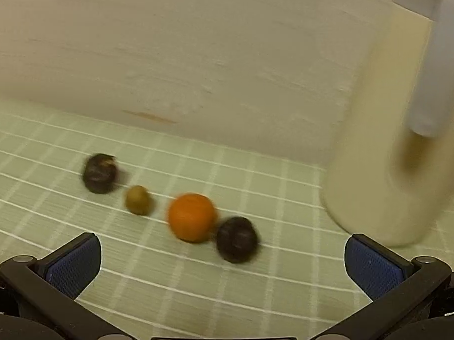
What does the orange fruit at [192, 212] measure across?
Something like 4.1 centimetres.
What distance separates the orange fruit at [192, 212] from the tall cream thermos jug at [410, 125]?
Looks like 18.2 centimetres.
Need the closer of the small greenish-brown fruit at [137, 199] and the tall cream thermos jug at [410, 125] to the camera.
I'd say the tall cream thermos jug.
